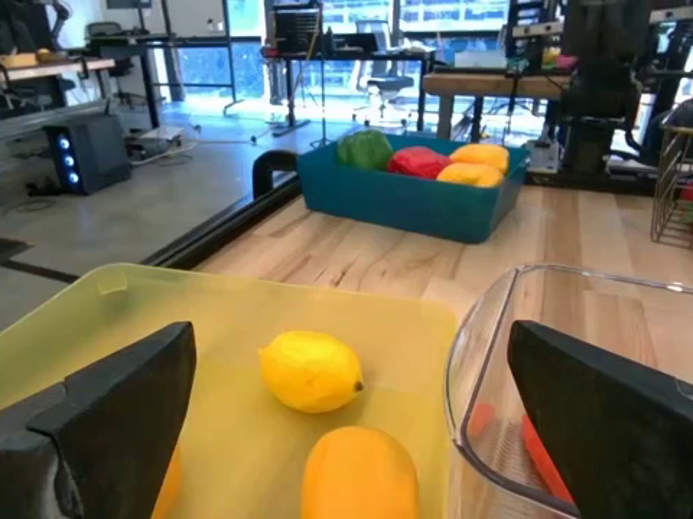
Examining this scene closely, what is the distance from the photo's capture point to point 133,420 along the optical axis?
0.074 m

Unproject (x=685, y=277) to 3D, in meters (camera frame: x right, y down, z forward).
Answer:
(0.310, 0.017, 0.453)

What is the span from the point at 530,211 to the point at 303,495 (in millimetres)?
501

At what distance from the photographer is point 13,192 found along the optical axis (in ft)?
10.360

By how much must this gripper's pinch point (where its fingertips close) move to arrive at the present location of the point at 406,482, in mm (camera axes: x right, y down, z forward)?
(23, 73, 86)

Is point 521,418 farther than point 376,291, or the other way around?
point 376,291

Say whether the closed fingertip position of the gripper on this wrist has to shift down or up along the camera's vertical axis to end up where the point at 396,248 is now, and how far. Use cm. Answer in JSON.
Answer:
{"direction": "up", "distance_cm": 3.2}

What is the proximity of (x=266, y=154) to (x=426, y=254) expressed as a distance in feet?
1.060

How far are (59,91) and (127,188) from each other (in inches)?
37.00

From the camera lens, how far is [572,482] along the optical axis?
8.9 centimetres

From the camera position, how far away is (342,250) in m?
0.509

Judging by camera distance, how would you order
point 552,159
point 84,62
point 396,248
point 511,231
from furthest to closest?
1. point 84,62
2. point 552,159
3. point 511,231
4. point 396,248

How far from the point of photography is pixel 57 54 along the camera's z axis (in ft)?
10.348

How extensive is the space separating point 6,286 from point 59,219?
2.748ft

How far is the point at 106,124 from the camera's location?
3237 millimetres

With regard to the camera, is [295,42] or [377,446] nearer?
[377,446]

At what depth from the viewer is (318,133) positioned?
15.243 ft

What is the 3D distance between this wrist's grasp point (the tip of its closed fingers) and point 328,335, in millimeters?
190

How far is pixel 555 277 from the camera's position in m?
0.454

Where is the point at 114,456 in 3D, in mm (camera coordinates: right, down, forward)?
(-36, 31, 69)

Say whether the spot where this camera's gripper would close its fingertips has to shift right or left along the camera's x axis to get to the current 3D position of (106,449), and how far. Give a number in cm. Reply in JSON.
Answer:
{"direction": "left", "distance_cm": 3.7}

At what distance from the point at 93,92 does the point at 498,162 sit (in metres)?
3.878

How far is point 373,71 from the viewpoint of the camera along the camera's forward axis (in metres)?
4.797

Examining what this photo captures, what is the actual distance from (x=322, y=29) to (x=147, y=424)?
15.734 ft

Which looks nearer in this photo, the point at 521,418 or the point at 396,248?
the point at 521,418

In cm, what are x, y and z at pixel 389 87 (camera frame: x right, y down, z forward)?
(41.8, -173.0, 475.0)

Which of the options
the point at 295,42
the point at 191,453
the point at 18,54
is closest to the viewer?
the point at 191,453
